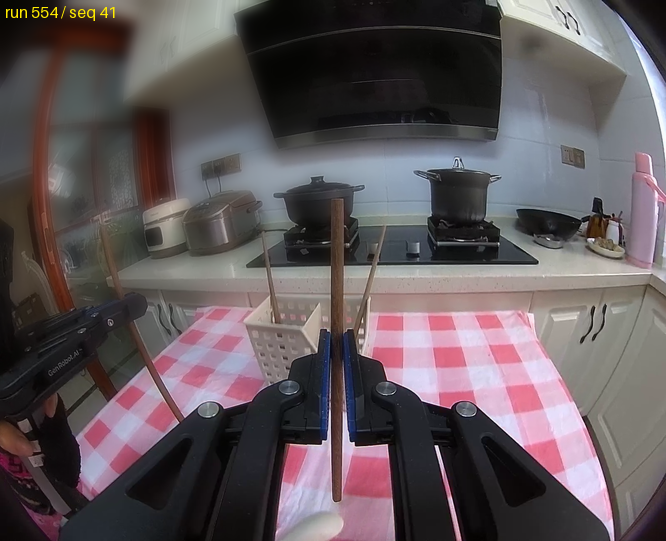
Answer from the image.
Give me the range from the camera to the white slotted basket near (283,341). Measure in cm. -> Roughly 29.7 cm
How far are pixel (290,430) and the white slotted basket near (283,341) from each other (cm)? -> Roughly 23.8 cm
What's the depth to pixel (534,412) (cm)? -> Roughly 24.4 cm
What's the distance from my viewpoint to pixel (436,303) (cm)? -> Roughly 54.1 cm
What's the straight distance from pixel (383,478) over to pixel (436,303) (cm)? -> Roughly 40.0 cm
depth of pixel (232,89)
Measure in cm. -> Roughly 95.6 cm
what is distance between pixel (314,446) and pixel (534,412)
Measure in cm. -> Roughly 31.5 cm
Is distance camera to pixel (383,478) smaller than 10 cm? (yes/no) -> No
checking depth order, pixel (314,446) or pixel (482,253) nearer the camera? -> Pixel (314,446)
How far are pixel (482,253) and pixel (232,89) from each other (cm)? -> Roughly 129.5 cm
